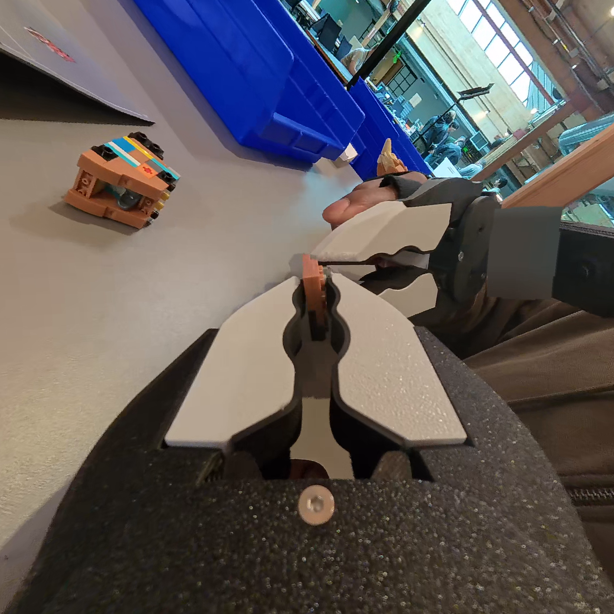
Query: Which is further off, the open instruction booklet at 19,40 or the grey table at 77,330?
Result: The open instruction booklet.
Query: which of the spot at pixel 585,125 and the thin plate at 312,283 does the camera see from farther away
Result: The spot at pixel 585,125.
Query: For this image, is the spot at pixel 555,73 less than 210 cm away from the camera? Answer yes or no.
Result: No.
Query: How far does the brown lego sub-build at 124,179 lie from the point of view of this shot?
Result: About 15.4 cm.
